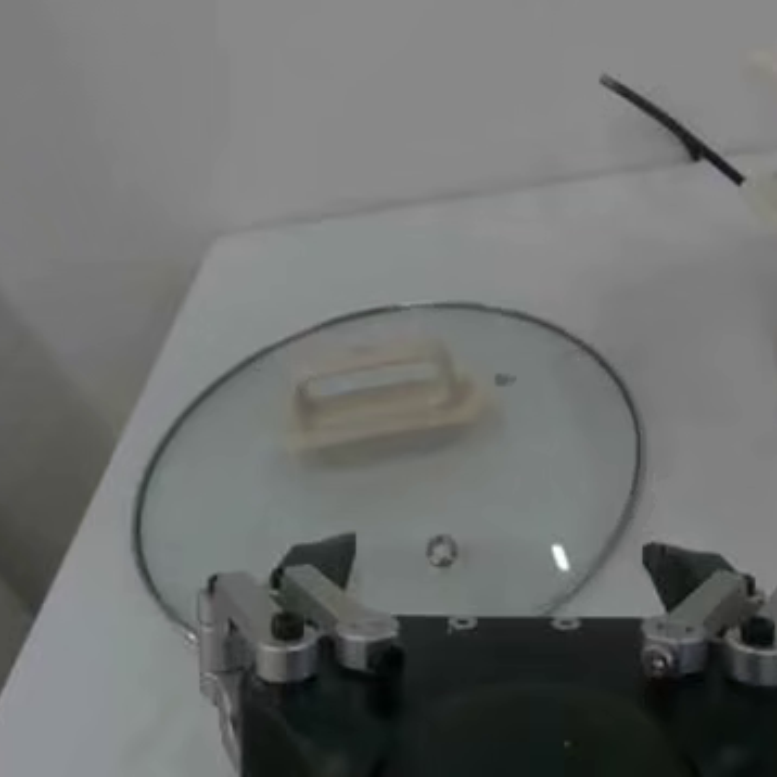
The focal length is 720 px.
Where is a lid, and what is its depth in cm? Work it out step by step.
Position in the image: (428, 428)
Edge pixels: (144, 475), (641, 451)
Apparent size = √((641 - 144)² + (475 - 451)²) = 498 px
True size ≈ 28.0 cm
Depth = focal length × true size / apparent size = 720 × 28.0 / 498 = 40.5 cm
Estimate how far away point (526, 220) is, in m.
0.602
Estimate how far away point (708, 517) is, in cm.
34.1
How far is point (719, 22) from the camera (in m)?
0.583
